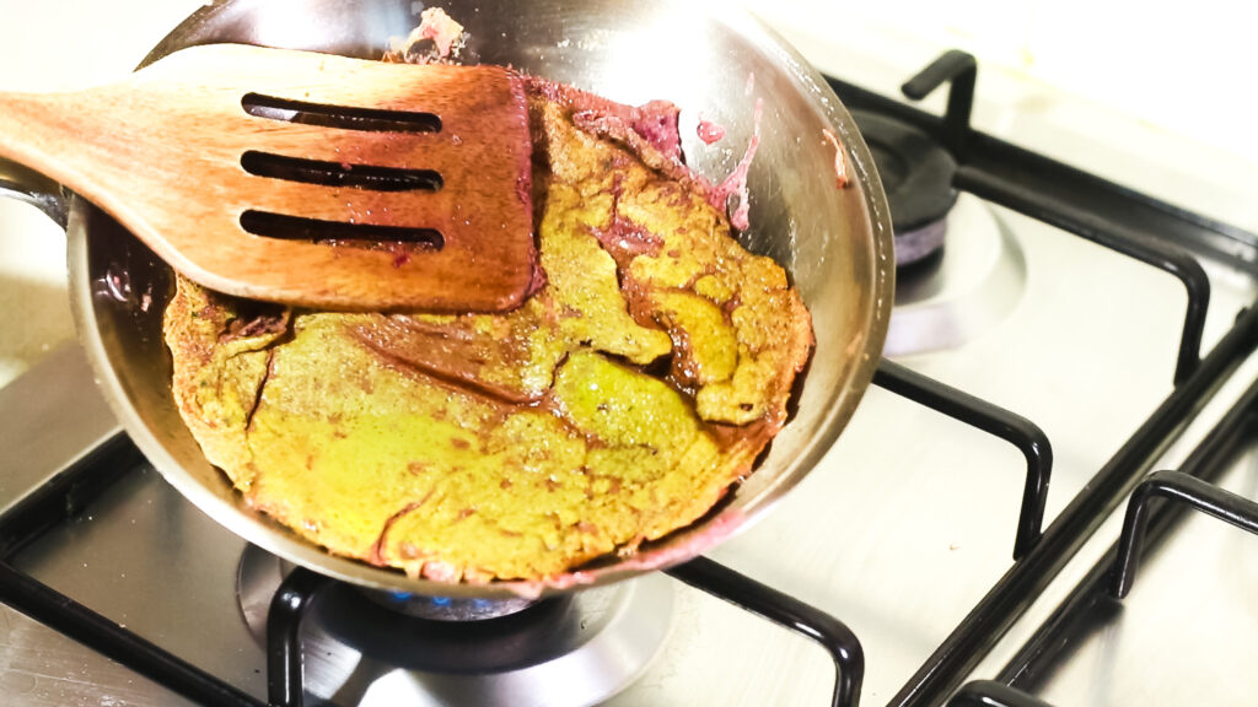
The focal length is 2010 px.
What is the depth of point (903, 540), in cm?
64.0
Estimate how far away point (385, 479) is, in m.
0.578
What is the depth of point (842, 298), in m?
0.607
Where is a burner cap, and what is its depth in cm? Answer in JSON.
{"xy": [910, 183], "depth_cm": 73.1}
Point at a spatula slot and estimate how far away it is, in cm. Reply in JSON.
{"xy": [338, 172], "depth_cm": 61.5}
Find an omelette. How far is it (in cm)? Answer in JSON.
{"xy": [516, 383], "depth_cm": 61.1}
